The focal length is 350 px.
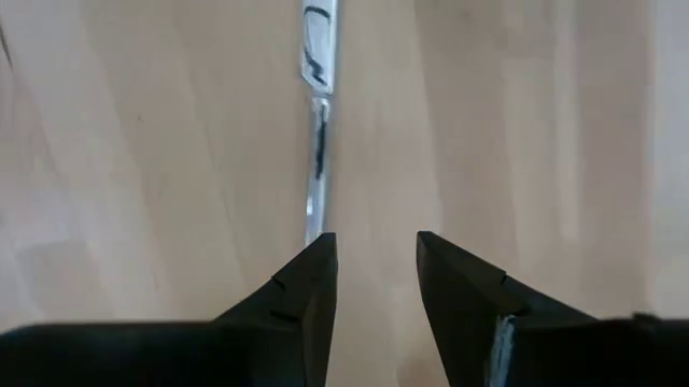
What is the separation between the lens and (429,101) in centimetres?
21.7

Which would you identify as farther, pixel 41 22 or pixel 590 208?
pixel 590 208

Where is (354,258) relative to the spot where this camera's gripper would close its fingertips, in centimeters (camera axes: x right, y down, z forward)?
(-0.2, 2.7, 12.9)

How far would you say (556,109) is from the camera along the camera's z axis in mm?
221

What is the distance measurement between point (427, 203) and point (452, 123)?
54 millimetres

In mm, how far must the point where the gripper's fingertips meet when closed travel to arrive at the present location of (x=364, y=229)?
125

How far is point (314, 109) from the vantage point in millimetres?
216

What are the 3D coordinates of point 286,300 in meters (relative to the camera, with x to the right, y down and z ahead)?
(-0.010, 0.020, 0.064)

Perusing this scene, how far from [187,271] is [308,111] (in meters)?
0.135

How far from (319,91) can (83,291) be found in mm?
210

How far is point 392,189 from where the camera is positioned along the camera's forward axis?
229 millimetres

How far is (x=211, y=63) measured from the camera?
209 millimetres

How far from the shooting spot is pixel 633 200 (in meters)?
0.235

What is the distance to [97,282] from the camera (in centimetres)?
23.6

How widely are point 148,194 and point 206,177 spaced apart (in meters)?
0.040

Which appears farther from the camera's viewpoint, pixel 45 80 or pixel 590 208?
pixel 590 208

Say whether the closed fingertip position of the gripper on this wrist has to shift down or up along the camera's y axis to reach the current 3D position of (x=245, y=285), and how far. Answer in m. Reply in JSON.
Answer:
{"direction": "down", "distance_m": 0.046}

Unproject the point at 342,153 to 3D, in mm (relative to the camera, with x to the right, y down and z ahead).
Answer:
(1, -24, 223)

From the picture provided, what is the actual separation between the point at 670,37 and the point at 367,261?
234 millimetres

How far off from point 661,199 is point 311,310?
28.0 centimetres

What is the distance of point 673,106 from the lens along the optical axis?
22.2cm

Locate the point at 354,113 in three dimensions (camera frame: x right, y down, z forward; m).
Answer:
(0.008, -0.049, 0.218)

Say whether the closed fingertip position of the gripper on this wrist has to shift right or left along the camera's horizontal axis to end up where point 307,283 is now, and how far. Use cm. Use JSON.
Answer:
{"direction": "left", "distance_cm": 1.8}

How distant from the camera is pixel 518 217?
236 millimetres
